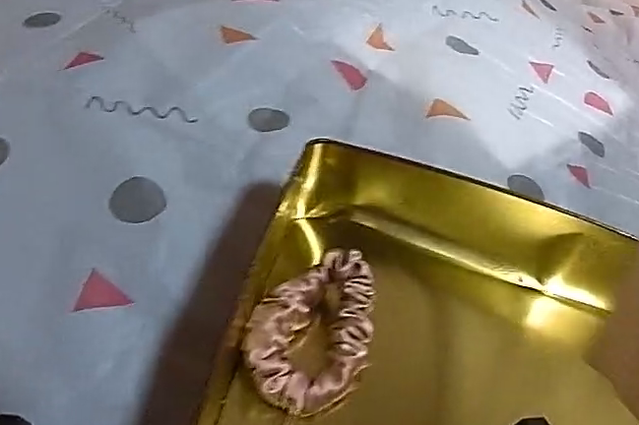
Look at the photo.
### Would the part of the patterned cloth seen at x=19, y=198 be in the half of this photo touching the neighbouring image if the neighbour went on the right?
no

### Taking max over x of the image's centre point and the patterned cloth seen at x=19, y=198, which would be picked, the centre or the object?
the centre

